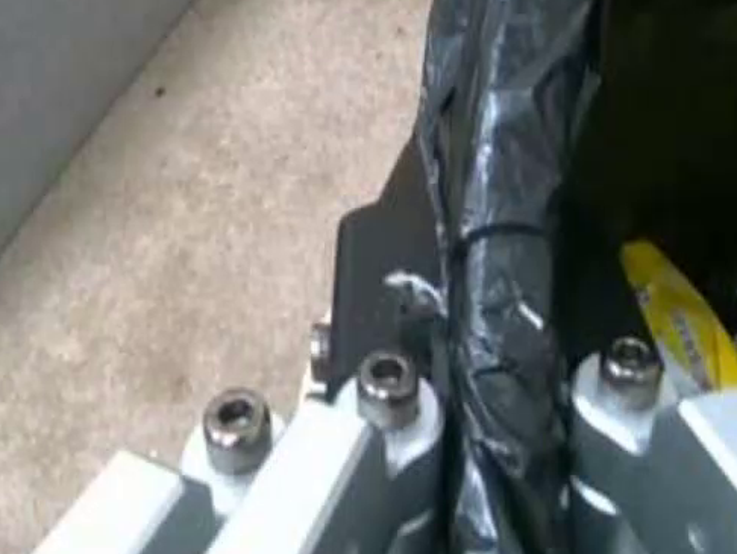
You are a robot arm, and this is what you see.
**Need to know the nearer one: the spot at pixel (354,43) or the spot at pixel (287,213).**
spot at pixel (287,213)

**What is the depth value of the spot at pixel (343,135)? (in metres) Leave out the unit.**
0.625

**In this photo, does the spot at pixel (311,236) lie less than 0.2 meters from the point the shot was taken from? Answer yes or no.**
no

**Guess how far the spot at pixel (143,242) is from the lens. (in metres) Leave out the unit.**
0.579

**What's the camera's distance to the spot at pixel (135,131)? (in metres) Leave out the unit.**
0.647

